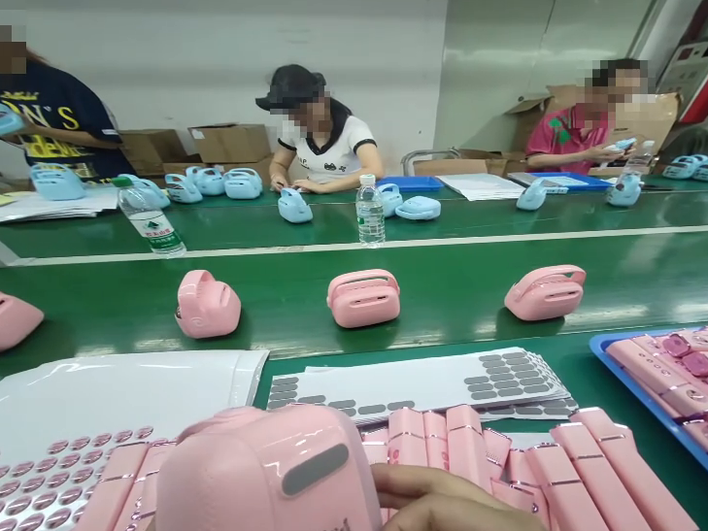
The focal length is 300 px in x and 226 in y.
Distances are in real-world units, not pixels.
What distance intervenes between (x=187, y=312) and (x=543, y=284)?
527 millimetres

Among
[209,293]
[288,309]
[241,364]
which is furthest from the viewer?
[288,309]

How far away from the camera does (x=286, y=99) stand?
1.119 meters

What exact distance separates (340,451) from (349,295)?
33.8 cm

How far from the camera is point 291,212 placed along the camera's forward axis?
925 millimetres

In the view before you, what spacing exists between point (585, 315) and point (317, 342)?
47.0cm

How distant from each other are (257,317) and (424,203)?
629 millimetres

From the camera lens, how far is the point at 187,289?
44.4 centimetres

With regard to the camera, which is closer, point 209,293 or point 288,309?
point 209,293

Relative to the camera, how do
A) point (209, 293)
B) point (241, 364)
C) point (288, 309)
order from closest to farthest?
point (241, 364), point (209, 293), point (288, 309)

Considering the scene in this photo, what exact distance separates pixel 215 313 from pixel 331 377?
0.215 m

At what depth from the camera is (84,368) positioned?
0.420 metres

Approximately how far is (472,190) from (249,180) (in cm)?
83.9

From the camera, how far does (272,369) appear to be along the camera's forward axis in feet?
1.384

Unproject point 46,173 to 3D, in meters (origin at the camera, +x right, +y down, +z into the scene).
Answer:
(-1.073, -0.420, 1.238)

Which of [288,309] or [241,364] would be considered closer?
[241,364]

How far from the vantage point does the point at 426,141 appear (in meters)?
2.997

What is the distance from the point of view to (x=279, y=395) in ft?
1.154

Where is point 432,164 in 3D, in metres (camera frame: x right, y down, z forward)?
(0.487, -0.815, 1.888)

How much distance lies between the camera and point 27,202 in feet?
3.716

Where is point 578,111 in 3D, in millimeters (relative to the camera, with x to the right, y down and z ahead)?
(876, -795, 1155)

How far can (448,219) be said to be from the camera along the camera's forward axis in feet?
3.107
